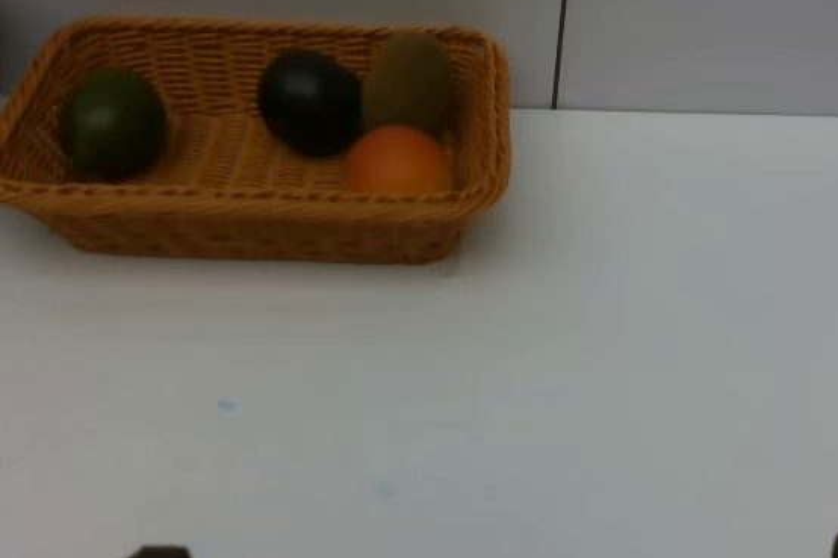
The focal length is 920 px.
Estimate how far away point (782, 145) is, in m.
0.678
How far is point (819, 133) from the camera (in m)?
0.690
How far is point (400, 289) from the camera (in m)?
0.553
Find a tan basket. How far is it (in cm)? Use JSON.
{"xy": [230, 195], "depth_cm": 51.3}
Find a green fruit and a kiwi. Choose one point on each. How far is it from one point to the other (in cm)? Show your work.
Green fruit: at (112, 114), depth: about 56.8 cm
Kiwi: at (409, 82), depth: about 60.0 cm
Offset in the image plane: about 18.0 cm
Depth offset = 60.0 - 56.8 = 3.2 cm
Distance = sqrt(offset in the image plane^2 + depth offset^2) = sqrt(18.0^2 + 3.2^2) = 18.3 cm
